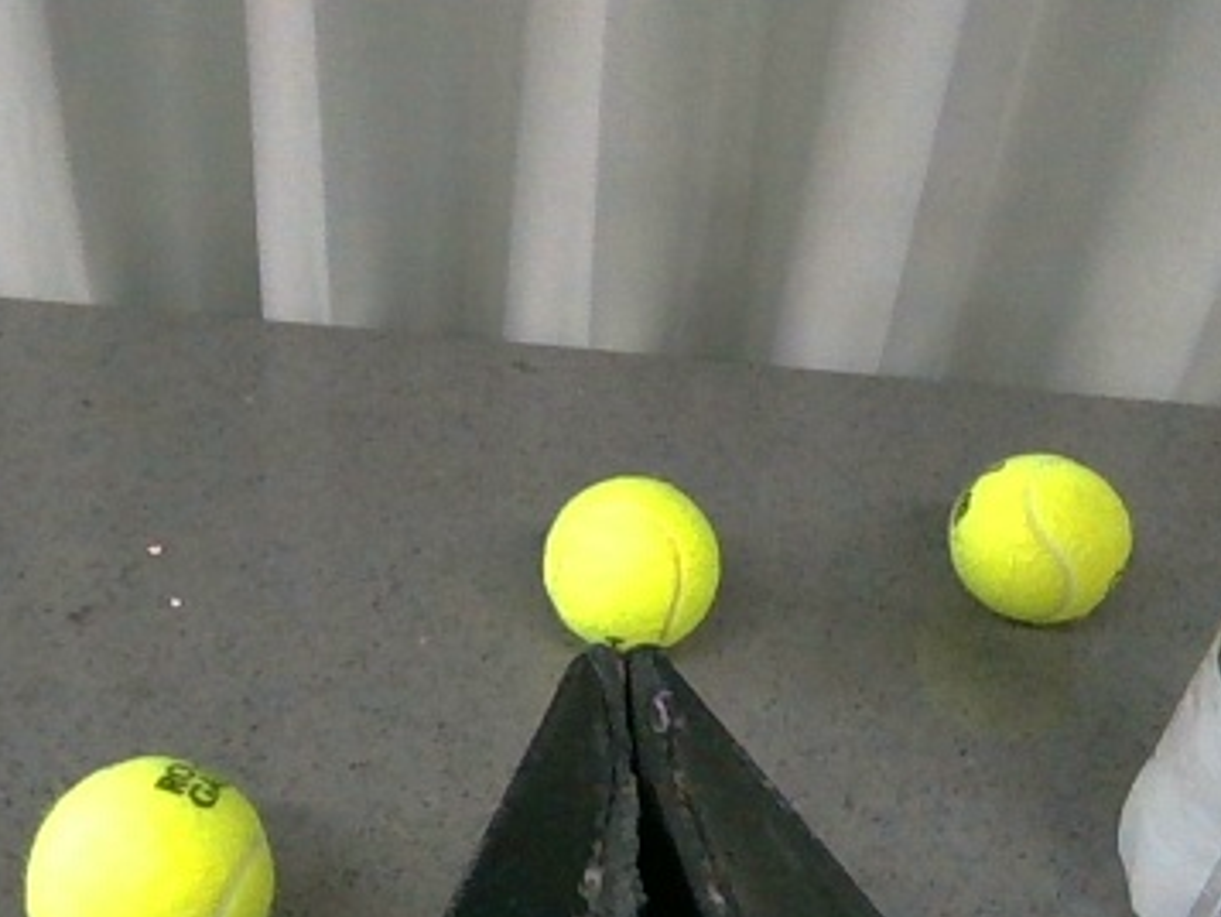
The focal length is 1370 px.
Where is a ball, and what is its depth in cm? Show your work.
Position in the image: (152, 877)
Edge pixels: (25, 882), (271, 882)
Size in pixels = 271 − 25 = 246 px
Real size ≈ 6.5 cm
Distance = focal length × real size ÷ size in pixels = 1370 × 6.5 ÷ 246 = 36.2 cm
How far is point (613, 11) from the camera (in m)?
0.63
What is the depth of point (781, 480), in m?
0.64
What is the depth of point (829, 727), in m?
0.50
